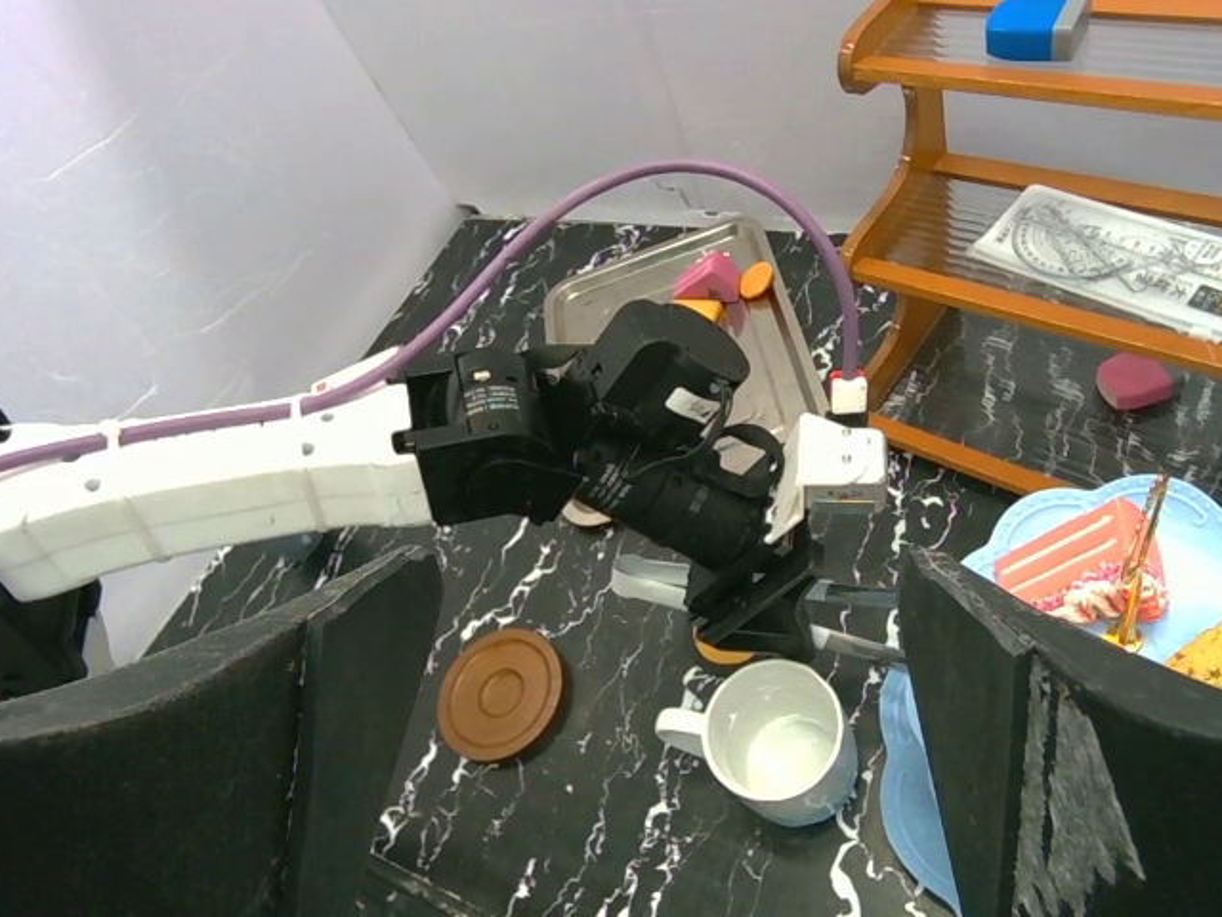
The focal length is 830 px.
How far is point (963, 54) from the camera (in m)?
0.501
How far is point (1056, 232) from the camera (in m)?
0.573
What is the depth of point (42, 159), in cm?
72.1
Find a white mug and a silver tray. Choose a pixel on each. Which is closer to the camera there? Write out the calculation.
White mug: at (768, 734), depth: about 55.1 cm
Silver tray: at (779, 392), depth: about 76.9 cm
Depths: 55.1 < 76.9
Closer: white mug
